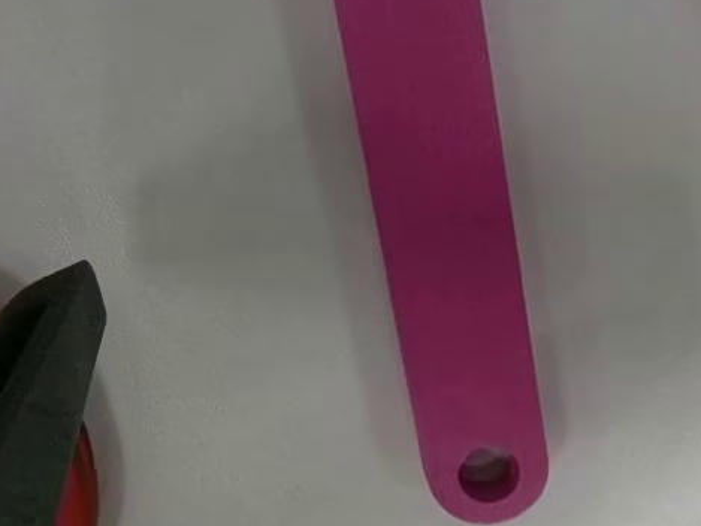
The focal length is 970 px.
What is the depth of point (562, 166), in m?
0.13
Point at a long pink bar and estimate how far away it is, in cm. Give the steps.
Pixel: (428, 235)
Opposite edges: (367, 166), (501, 143)
Size in the image = √((501 - 367)² + (166 - 143)²) = 136 px
True size ≈ 1.8 cm
Depth = focal length · true size / size in the image = 970 · 1.8 / 136 = 12.8 cm
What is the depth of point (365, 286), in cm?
13.8
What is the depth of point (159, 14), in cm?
12.5
